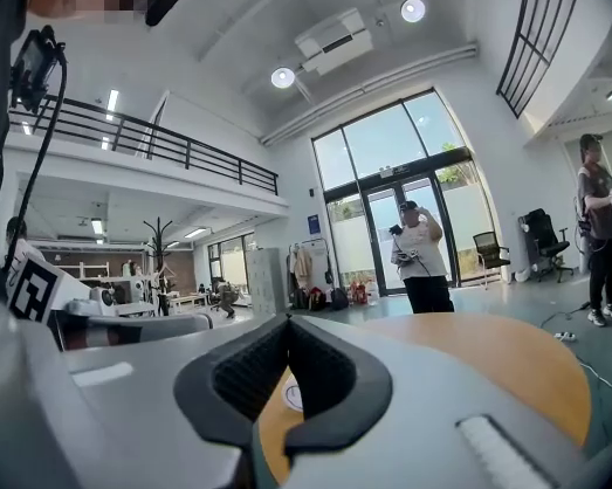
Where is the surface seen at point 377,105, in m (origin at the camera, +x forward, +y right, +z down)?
(3.227, 1.683, -3.100)

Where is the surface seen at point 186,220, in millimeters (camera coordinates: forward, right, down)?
(3561, -2755, -523)

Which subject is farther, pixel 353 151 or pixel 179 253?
pixel 179 253

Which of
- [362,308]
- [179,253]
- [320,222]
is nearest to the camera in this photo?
[362,308]

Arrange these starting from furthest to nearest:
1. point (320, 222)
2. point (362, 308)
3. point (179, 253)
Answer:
point (179, 253) → point (320, 222) → point (362, 308)

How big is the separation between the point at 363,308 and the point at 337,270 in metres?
1.064

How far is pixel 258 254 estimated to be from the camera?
4.457m

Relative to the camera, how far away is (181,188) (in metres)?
2.194

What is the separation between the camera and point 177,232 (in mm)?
4020

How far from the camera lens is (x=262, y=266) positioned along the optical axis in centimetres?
437.3

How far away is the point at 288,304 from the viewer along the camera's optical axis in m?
4.373

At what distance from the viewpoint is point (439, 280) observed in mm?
1514

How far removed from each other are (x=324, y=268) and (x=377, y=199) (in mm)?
1844

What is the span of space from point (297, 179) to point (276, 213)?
1023 mm

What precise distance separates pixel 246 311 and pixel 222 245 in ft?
8.528

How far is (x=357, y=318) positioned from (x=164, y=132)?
4.377m

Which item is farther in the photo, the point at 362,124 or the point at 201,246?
the point at 201,246

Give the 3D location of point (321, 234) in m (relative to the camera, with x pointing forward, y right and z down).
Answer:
(3.894, 0.337, -0.218)

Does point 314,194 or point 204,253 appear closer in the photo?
point 314,194

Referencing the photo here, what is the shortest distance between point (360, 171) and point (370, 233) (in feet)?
4.538

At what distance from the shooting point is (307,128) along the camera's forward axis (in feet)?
13.041

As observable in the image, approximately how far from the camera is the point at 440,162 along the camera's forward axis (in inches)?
110.82

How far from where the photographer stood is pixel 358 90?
2960 mm
